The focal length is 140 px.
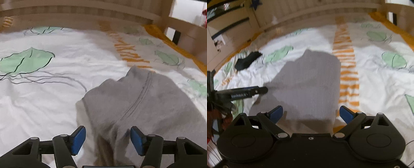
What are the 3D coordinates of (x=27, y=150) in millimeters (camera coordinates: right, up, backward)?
(-54, -45, -76)

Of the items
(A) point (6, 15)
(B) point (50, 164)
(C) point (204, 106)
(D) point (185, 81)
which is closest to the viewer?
(B) point (50, 164)

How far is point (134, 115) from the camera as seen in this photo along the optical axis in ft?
0.587

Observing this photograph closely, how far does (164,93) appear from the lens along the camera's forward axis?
0.727 feet

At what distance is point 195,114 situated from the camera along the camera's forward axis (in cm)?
18.9

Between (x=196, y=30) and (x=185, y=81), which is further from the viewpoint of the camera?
(x=196, y=30)

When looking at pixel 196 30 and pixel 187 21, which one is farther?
pixel 187 21

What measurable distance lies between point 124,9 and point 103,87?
42.78 inches

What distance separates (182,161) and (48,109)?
0.231 metres

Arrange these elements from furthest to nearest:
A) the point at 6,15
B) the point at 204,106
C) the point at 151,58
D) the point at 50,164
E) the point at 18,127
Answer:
1. the point at 6,15
2. the point at 151,58
3. the point at 204,106
4. the point at 18,127
5. the point at 50,164

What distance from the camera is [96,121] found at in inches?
7.23

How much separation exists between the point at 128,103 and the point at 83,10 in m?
1.096

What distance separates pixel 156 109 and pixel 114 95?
0.229 feet

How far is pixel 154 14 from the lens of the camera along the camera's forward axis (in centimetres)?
111.0

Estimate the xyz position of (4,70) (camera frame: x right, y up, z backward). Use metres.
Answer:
(-0.302, 0.051, -0.333)

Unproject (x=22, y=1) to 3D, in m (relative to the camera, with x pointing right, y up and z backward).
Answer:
(-0.686, 0.727, -0.834)

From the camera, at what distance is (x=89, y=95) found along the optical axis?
0.770 feet

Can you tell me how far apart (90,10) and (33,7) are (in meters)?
0.509

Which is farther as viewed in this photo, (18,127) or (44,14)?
(44,14)

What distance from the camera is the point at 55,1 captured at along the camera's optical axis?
0.926m

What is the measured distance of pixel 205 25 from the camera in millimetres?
1055

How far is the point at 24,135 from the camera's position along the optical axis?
0.575ft

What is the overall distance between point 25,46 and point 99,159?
0.563m
